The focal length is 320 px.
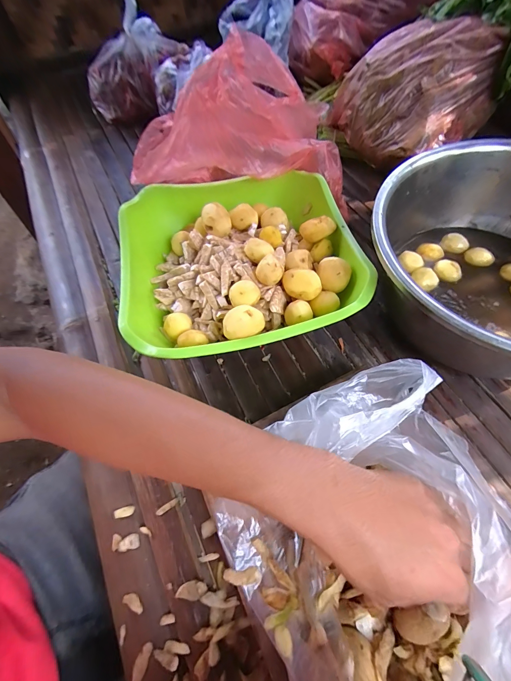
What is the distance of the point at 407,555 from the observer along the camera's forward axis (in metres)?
0.179

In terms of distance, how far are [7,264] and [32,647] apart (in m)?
1.507

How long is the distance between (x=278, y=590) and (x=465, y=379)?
313mm

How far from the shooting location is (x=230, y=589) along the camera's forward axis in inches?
11.07

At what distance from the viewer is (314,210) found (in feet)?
1.549

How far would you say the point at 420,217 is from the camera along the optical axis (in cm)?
45.7

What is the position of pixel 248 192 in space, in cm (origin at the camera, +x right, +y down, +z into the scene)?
(-0.9, -21.6, 47.5)

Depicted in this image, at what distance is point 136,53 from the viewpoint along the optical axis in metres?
0.715

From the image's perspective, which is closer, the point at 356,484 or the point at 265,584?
the point at 356,484

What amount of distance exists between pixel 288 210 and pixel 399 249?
0.580ft

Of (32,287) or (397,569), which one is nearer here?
(397,569)

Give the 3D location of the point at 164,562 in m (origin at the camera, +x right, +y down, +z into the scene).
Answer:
(-0.085, 0.207, 0.291)

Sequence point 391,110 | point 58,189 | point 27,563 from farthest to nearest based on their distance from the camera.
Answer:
point 58,189 → point 391,110 → point 27,563

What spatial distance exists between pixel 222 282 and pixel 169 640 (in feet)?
1.109

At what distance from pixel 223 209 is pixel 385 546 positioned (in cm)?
39.0

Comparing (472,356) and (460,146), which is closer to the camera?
(472,356)

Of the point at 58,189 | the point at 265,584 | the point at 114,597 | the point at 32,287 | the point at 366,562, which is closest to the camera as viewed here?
the point at 366,562

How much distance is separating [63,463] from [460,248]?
62.6 cm

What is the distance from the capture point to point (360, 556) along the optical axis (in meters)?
0.176

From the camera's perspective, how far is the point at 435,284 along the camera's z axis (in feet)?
1.370

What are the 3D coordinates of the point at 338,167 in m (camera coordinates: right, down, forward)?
(0.124, -0.256, 0.480)

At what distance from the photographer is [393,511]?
189 mm

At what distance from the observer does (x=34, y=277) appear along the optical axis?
1258 millimetres
